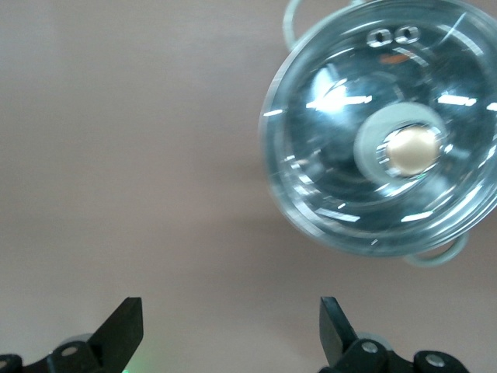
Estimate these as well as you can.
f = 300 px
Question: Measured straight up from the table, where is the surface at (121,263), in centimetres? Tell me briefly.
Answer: Measured up from the table, the surface at (121,263) is at 0.0cm.

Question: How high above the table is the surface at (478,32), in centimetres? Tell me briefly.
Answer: Relative to the table, the height of the surface at (478,32) is 12.6cm.

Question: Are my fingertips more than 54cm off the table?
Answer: No

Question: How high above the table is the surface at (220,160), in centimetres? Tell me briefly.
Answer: Relative to the table, the height of the surface at (220,160) is 0.0cm.

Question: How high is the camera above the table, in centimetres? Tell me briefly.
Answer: The camera is 42.4cm above the table.

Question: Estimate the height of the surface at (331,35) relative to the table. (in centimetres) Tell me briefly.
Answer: The surface at (331,35) is 13.5cm above the table.

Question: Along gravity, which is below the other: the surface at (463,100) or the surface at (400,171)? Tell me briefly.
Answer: Of the surface at (463,100) and the surface at (400,171), the surface at (463,100) is lower.

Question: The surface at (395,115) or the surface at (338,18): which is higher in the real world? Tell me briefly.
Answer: Of the surface at (395,115) and the surface at (338,18), the surface at (395,115) is higher.

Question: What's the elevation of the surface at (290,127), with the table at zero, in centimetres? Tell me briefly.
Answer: Relative to the table, the height of the surface at (290,127) is 12.7cm.

